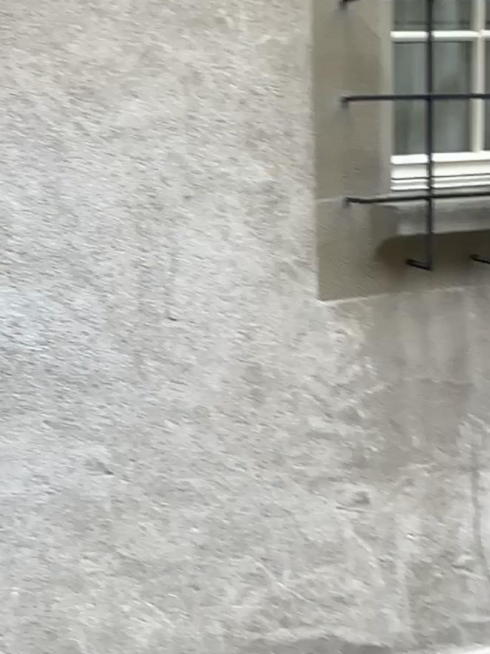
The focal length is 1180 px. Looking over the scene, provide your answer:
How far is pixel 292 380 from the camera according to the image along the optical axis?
234 cm

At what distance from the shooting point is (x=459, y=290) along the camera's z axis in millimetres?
2456

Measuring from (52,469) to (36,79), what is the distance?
706mm

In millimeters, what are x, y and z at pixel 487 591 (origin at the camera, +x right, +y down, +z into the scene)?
(528, 577, 2619)

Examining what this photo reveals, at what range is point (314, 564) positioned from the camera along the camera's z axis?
2423 mm

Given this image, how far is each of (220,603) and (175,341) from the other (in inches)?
21.2

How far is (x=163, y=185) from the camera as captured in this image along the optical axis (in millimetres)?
2171

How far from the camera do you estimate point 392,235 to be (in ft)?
7.74

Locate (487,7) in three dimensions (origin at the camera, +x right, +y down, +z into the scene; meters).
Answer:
(0.52, -0.68, 2.50)

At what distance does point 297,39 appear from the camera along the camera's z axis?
2.22 metres

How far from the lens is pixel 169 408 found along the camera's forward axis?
7.38 feet

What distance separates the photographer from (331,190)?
230 centimetres

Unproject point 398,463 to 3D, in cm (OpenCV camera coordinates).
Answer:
(32, 28, 247)

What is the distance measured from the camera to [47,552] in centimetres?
221
